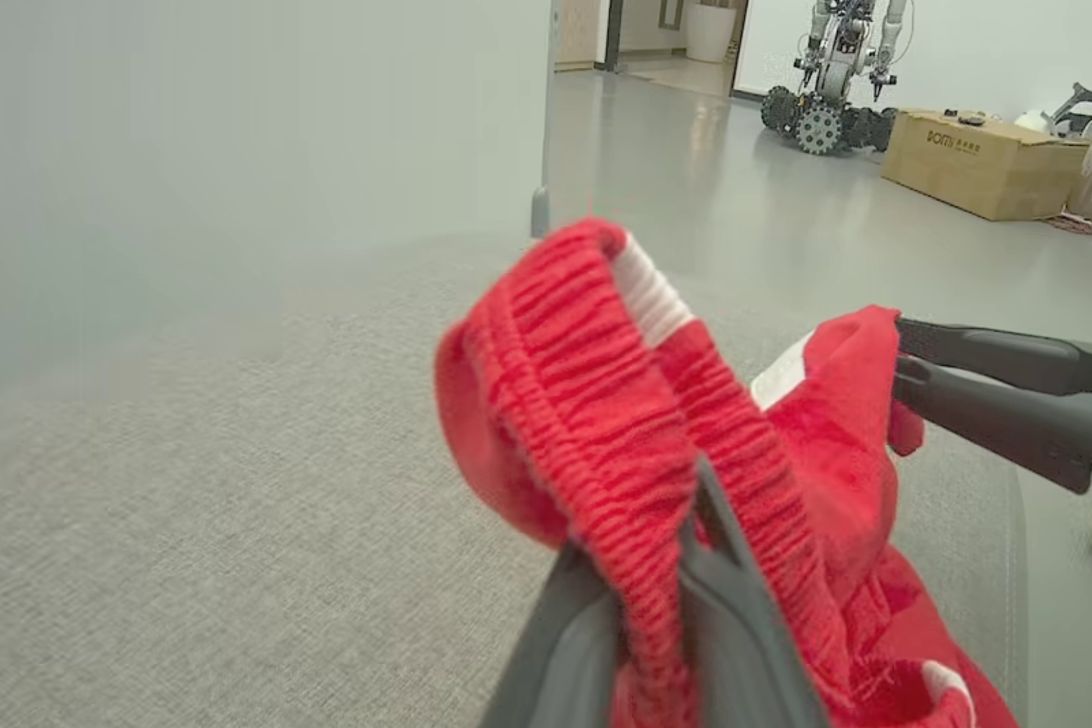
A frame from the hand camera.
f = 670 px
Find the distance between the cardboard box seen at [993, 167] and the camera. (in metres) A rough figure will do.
2.18 metres

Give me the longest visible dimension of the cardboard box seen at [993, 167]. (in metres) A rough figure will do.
0.64 metres

